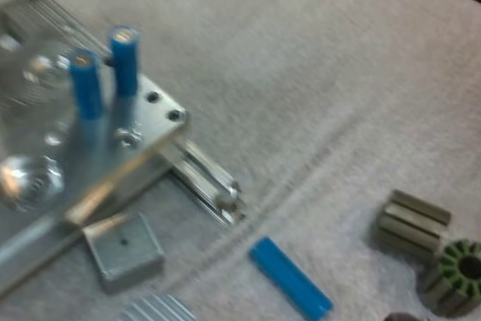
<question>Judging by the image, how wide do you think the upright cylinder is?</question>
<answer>16 millimeters</answer>
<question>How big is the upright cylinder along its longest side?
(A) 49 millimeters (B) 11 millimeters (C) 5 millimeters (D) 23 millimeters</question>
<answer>A</answer>
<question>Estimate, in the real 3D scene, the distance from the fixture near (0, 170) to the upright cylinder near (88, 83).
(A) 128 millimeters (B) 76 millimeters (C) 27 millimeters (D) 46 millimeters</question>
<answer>B</answer>
